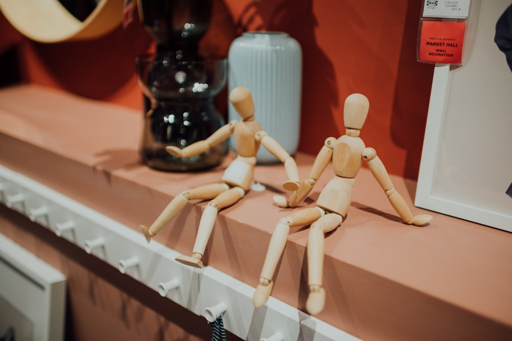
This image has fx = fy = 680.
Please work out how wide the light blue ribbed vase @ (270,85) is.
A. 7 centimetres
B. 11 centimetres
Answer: B. 11 centimetres
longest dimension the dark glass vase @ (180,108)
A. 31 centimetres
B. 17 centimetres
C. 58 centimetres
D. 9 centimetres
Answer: B. 17 centimetres
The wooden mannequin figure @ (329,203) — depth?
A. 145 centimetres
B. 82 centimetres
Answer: B. 82 centimetres
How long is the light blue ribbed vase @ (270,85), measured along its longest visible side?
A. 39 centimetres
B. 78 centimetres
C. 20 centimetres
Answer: C. 20 centimetres
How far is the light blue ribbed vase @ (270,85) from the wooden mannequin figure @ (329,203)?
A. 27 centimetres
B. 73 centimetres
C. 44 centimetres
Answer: A. 27 centimetres
